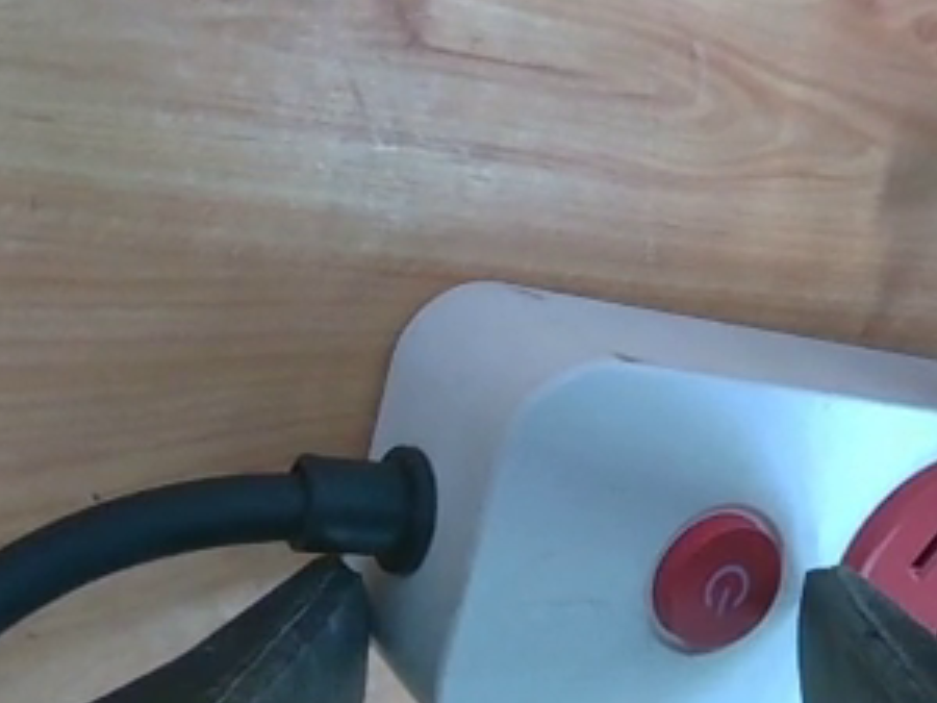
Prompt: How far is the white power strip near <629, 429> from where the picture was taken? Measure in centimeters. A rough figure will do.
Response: 14 cm, roughly.

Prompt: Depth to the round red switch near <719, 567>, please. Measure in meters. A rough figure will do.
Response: Approximately 0.15 m.

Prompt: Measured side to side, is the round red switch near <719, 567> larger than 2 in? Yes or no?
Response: no

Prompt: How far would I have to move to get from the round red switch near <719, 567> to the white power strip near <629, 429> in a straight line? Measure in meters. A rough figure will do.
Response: I'd say 0.02 m.

